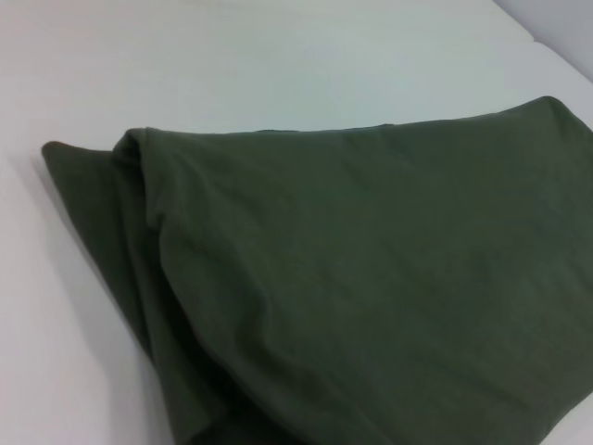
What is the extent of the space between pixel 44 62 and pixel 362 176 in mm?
195

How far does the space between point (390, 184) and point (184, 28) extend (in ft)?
0.631

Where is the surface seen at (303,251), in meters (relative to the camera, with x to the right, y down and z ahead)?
(0.006, 0.013, 0.278)

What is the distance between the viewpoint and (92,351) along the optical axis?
21.4 cm

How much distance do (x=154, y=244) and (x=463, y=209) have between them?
22.1 cm

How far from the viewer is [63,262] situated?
0.236 m

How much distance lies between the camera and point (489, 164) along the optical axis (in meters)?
0.440

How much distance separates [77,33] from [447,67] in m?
0.393

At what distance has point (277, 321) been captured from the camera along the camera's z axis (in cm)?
23.8

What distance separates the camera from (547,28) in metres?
0.852

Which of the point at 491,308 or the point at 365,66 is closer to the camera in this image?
the point at 491,308

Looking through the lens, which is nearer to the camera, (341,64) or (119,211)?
(119,211)

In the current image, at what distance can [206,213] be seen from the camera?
250mm

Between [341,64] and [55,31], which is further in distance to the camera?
[341,64]

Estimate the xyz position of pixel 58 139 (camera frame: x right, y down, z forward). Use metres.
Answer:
(-0.115, -0.043, 0.284)

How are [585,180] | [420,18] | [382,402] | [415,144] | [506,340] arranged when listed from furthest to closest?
[420,18], [585,180], [415,144], [506,340], [382,402]

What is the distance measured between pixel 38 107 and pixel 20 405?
0.163 meters

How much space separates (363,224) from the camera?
0.319 metres

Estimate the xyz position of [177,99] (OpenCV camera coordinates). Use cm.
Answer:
(-7.0, -7.8, 35.1)

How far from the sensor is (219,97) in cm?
37.3

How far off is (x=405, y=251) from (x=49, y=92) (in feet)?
0.697

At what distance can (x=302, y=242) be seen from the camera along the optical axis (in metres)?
0.282

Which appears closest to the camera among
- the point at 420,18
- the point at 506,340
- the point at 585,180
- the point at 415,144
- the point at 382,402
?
the point at 382,402
